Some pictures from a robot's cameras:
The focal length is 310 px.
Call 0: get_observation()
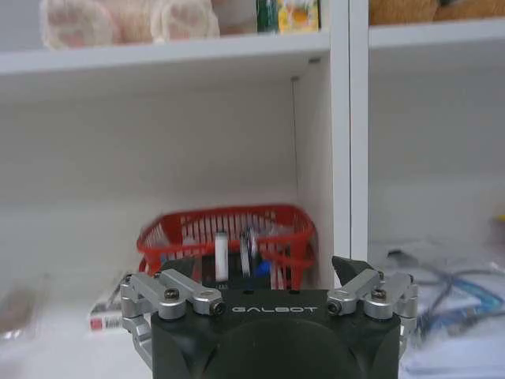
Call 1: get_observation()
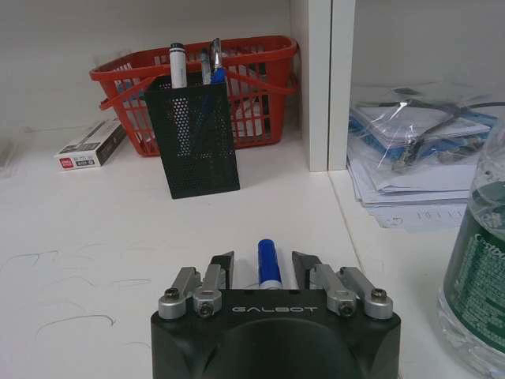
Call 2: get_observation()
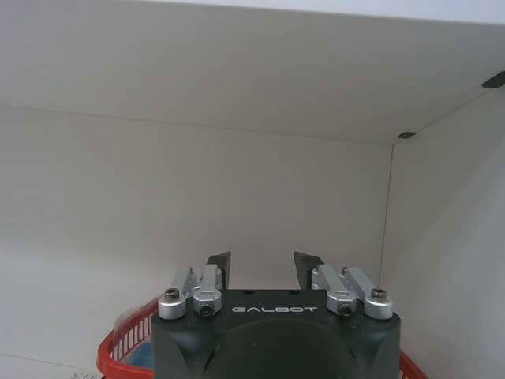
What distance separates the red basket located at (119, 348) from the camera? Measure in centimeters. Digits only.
25.1
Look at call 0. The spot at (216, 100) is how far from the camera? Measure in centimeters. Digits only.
53.8
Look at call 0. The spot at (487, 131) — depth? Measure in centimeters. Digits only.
55.4
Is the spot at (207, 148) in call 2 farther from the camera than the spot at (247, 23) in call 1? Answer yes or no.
no
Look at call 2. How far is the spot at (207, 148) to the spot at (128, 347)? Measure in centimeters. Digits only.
24.1
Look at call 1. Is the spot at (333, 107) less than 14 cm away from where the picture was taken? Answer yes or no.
no
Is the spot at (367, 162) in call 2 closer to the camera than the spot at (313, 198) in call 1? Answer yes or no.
no
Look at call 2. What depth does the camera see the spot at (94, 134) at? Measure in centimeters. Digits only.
41.8
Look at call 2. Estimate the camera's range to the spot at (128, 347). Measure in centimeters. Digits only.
26.7
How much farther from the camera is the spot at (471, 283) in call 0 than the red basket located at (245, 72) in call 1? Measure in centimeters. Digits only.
7.0
